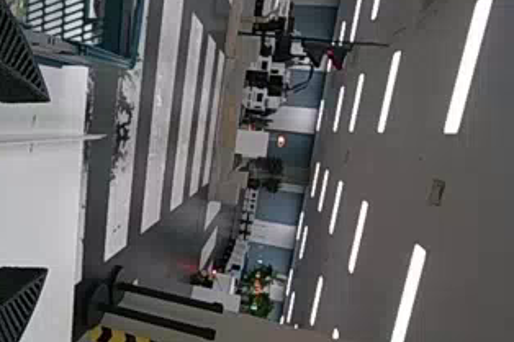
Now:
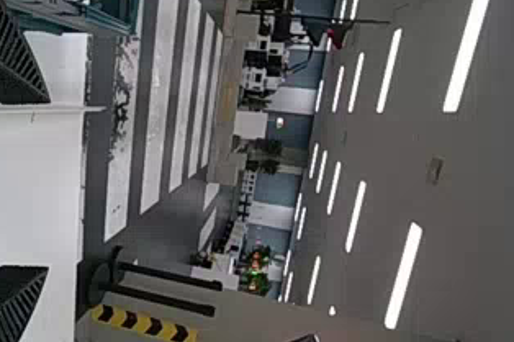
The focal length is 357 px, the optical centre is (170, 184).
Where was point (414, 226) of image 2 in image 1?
[418, 248]
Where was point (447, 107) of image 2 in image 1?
[448, 128]
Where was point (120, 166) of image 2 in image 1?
[121, 185]
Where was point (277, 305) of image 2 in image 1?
[279, 328]
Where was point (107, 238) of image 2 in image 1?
[106, 257]
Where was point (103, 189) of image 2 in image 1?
[104, 208]
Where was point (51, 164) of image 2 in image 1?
[50, 192]
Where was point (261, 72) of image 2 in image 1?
[262, 92]
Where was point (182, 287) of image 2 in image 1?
[182, 308]
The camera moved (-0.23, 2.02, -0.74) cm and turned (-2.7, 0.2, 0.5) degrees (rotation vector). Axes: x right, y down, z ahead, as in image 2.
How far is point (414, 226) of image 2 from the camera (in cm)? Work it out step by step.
In image 1: (418, 248)
Lens distortion: small
With the camera's turn undone = (418, 248) rotated by (2.7, -0.2, -0.5) degrees = (415, 229)
Disparity in y = 229 - 226 = 3 px, too small to triangulate
Estimated depth ≈ 366.3 cm
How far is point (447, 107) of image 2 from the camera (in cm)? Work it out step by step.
In image 1: (448, 128)
Lens distortion: small
With the camera's turn undone = (448, 128) rotated by (2.7, -0.2, -0.5) degrees = (448, 108)
Disparity in x = 448 - 447 = 1 px, too small to triangulate
Estimated depth ≈ 340.7 cm
